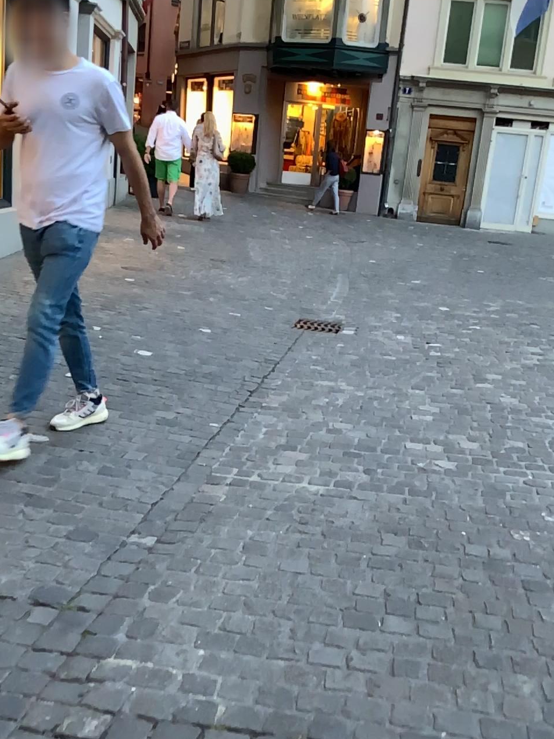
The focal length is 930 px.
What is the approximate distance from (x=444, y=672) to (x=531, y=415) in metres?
2.69

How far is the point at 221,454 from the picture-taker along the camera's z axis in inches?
153

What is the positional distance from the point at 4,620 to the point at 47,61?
2.05 meters

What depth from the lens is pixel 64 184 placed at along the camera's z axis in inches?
137

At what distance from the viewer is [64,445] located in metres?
3.76

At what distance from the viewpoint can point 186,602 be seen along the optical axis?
8.48ft

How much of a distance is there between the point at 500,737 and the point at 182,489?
169 cm

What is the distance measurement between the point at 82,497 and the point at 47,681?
1155mm

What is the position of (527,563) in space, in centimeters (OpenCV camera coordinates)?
(82, 64, 300)

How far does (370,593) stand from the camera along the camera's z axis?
2.71 meters

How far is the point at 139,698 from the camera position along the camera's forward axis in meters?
2.10

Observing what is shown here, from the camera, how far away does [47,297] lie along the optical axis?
351cm

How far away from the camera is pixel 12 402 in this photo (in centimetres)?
360

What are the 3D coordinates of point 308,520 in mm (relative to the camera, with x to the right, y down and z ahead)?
(114, 532, 3253)

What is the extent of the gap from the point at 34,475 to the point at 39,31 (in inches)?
62.5

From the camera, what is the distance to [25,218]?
3.53m

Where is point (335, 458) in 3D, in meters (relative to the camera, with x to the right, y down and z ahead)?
(0.25, 0.38, 3.93)
